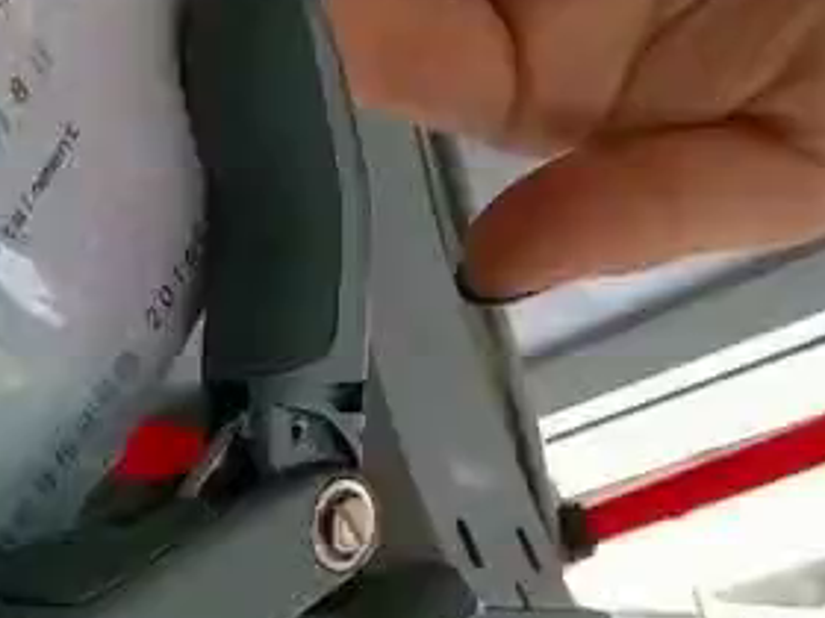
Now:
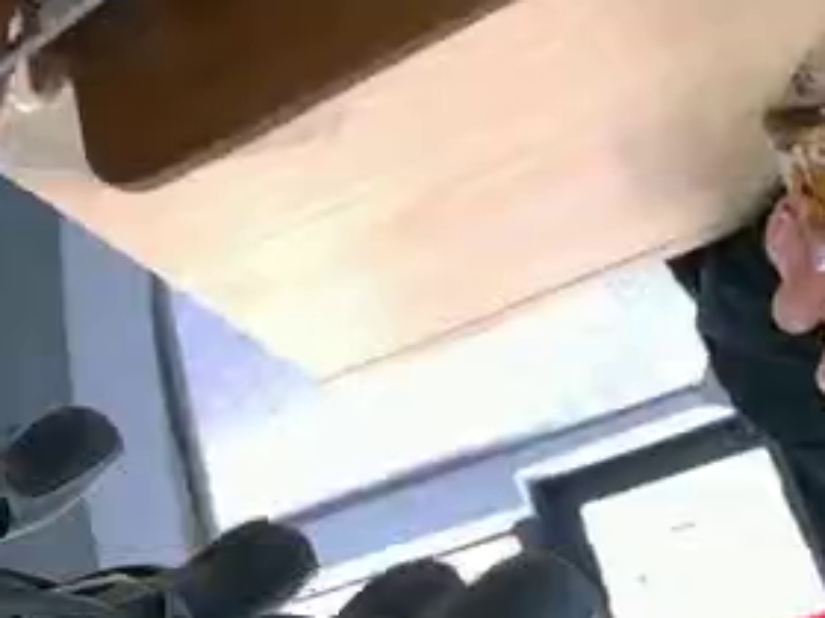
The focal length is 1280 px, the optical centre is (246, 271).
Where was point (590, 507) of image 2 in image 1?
out of view
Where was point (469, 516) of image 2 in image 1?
[804, 313]
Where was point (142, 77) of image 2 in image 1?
out of view
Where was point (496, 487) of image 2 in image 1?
out of view
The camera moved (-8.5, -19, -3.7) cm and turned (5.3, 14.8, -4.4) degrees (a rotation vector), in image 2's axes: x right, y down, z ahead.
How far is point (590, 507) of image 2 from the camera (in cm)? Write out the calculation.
Same point in image 1: out of view, so can't triangulate
Depth ≈ 363.8 cm
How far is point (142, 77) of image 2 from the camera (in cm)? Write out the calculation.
Same point in image 1: out of view, so can't triangulate
Depth ≈ 19.1 cm
